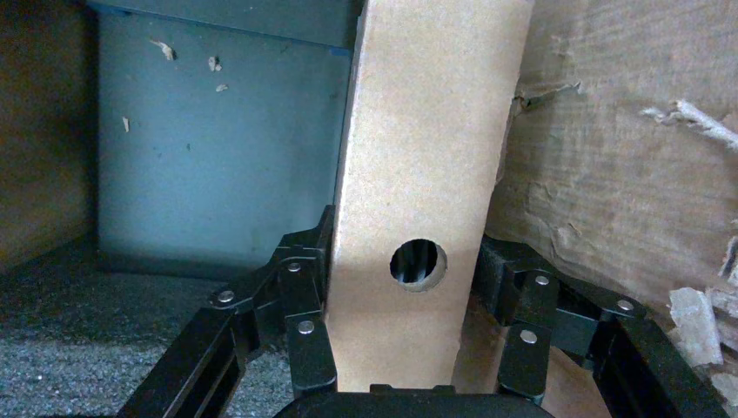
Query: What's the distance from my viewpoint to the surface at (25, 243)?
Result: The depth is 248 mm.
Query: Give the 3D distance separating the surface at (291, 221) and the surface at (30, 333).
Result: It comes to 159 mm.
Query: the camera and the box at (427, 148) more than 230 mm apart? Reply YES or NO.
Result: NO
